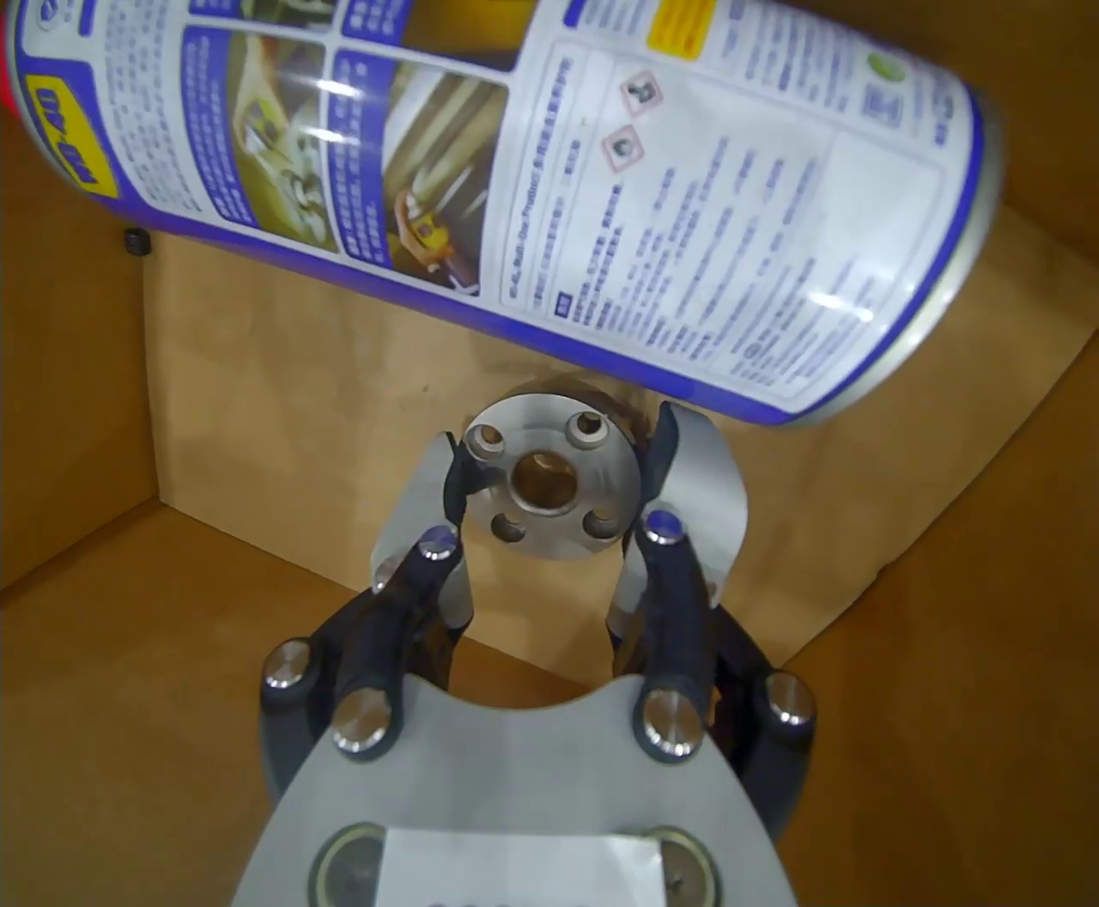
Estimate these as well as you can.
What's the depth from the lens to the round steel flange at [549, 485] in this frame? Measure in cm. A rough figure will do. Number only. 11
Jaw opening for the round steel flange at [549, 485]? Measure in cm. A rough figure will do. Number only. 4
